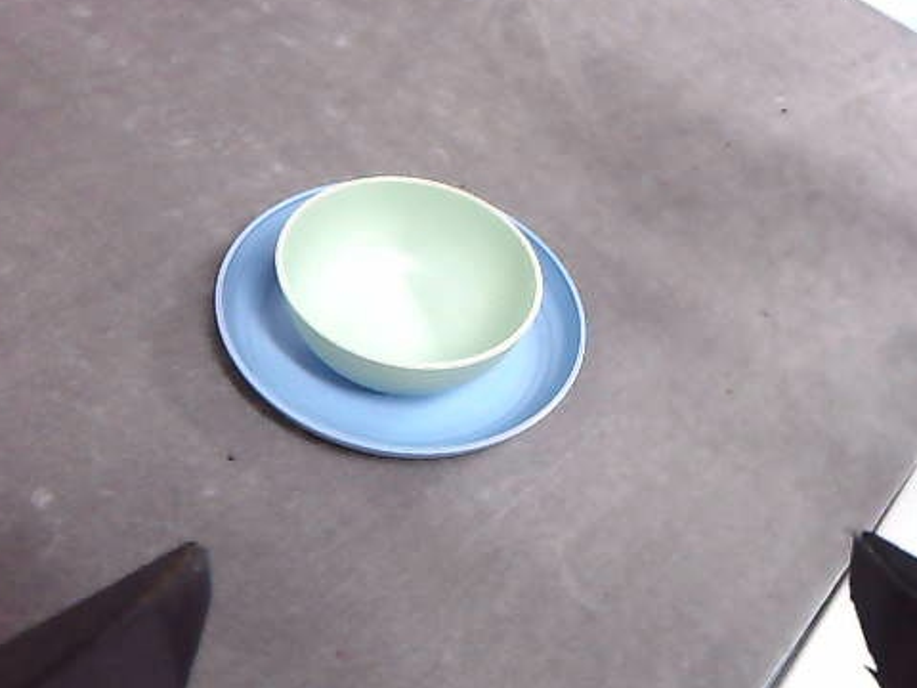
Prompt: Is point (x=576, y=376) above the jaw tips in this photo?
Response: Yes.

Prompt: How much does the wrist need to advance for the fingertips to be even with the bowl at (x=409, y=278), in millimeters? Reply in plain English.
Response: For the fingertips to be even with the bowl at (x=409, y=278), the arm must advance 390 mm.

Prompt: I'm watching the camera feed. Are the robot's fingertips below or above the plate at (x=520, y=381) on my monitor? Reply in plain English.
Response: The robot's fingertips appear below the plate at (x=520, y=381) in the picture.

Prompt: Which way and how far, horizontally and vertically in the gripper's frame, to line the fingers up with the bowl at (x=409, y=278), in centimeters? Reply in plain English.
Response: The sideways and vertical offset from the gripper's axis to the bowl at (x=409, y=278) is 7.5 cm to the left and 6.6 cm down.

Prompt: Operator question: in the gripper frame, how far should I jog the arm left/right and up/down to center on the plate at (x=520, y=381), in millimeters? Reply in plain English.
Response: To line the gripper up with the plate at (x=520, y=381) in its own frame, it should move 9 mm to the left and 111 mm down.

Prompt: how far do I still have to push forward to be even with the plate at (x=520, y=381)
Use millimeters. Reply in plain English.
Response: To be level with the plate at (x=520, y=381), the gripper must still advance 340 mm.

